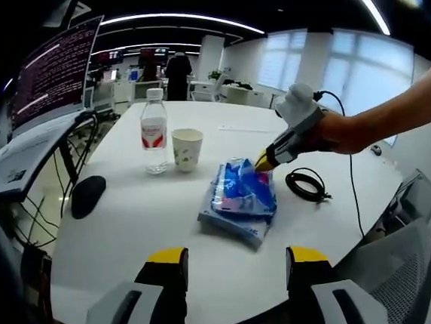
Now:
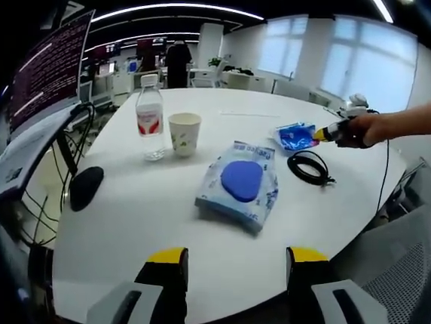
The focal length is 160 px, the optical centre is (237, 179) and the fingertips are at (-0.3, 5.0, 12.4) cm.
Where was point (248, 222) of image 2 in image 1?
[248, 237]
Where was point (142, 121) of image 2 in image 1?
[146, 135]
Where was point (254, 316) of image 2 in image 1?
out of view
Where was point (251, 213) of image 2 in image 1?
[251, 228]
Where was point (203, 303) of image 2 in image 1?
[204, 312]
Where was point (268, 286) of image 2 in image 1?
[268, 297]
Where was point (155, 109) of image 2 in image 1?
[160, 123]
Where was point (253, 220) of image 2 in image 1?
[253, 235]
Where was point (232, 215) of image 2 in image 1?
[233, 230]
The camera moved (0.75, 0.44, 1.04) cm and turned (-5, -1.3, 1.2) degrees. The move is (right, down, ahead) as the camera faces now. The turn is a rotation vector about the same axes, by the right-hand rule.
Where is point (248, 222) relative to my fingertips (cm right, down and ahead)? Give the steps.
Match in image 1: (248, 237)
Lens distortion: small
With the camera's turn undone = (248, 237) rotated by (5, 1.3, -1.2) degrees = (252, 221)
Shift in x = 252 - 248 = 4 px, too small to triangulate
Depth: about 21.6 cm
Right of the camera: about 1.5 cm
Down from the camera: about 6.0 cm
Offset = (right, down, depth) - fingertips = (1.5, 6.0, 21.6) - (-0.3, 5.0, 12.4) = (1.8, 1.0, 9.2) cm
Would the fingertips close on that exact spot? no
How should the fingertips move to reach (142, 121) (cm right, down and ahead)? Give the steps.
Match in image 1: (146, 135)
Lens distortion: too large to triangulate
Depth: about 24.0 cm
Right of the camera: about -17.4 cm
Down from the camera: about -10.4 cm
Offset = (right, down, depth) - fingertips = (-17.4, -10.4, 24.0) - (-0.3, 5.0, 12.4) = (-17.1, -15.4, 11.6) cm
Would the fingertips close on that exact spot? no
